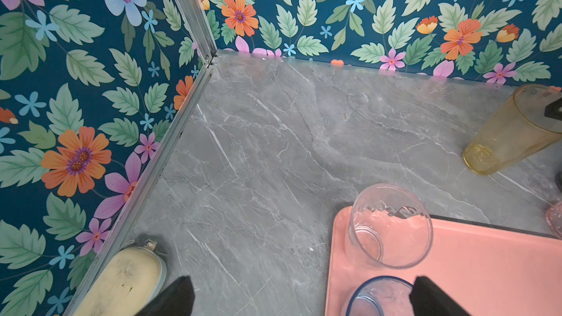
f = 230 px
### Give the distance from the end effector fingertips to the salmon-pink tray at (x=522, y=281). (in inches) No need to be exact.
16 inches away.

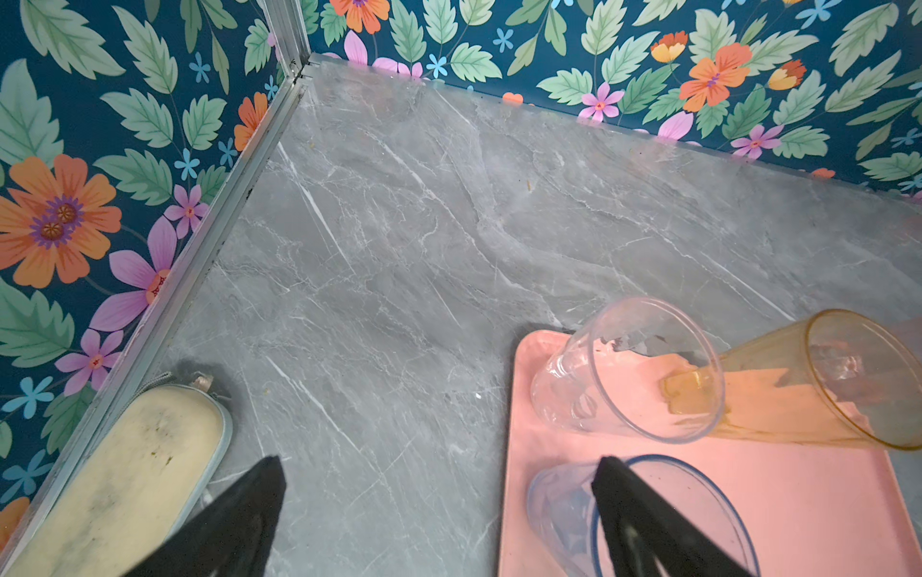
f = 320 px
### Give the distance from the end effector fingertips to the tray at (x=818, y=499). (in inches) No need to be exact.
17 inches away.

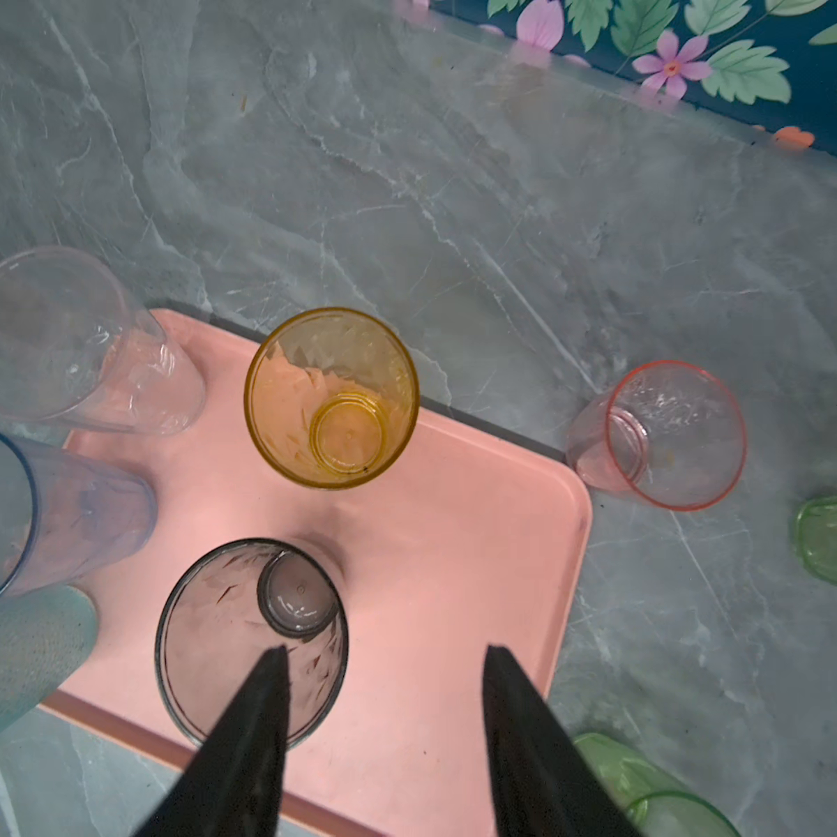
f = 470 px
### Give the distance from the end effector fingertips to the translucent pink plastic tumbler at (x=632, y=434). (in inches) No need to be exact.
13 inches away.

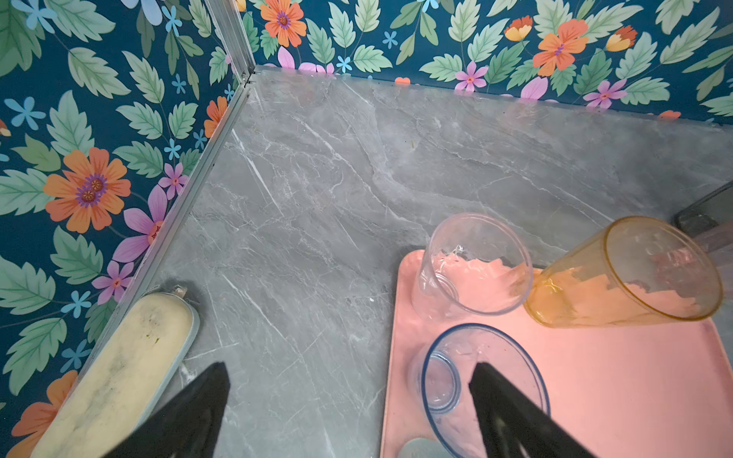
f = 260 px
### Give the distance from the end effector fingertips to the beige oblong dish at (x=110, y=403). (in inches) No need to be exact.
12 inches away.

